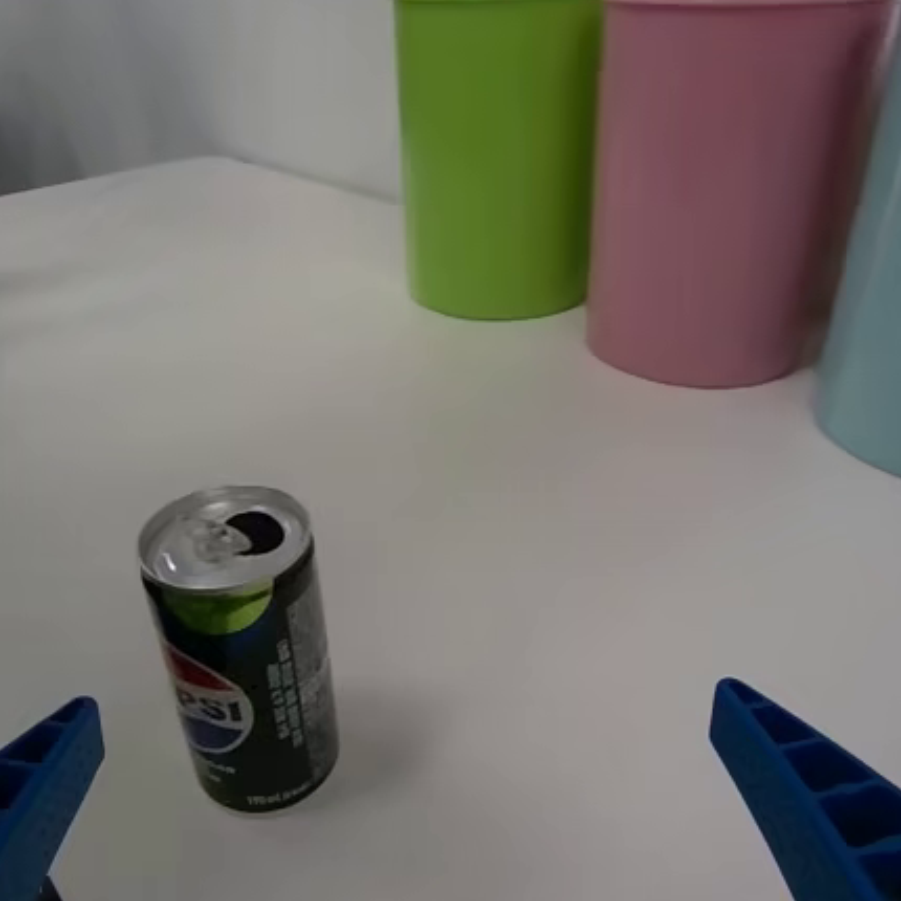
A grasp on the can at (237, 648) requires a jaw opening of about 4.9 cm.
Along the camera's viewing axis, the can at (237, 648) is 23.9 cm out.
